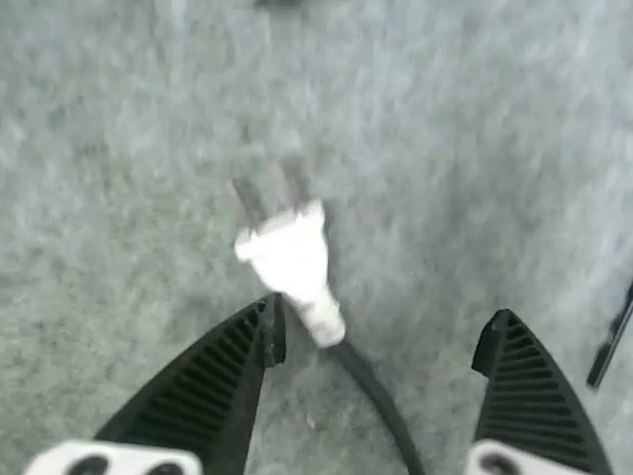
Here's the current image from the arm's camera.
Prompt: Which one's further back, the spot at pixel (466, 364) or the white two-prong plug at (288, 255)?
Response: The farther one is the spot at pixel (466, 364).

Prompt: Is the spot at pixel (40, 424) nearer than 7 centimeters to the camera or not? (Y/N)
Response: N

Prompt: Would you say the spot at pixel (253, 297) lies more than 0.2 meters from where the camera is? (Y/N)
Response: N

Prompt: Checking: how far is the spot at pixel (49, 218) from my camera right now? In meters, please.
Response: Roughly 0.113 meters.

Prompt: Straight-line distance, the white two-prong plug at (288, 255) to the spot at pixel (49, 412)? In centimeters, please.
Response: About 8.0 centimeters.

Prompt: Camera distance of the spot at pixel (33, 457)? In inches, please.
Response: It's 5.1 inches away.

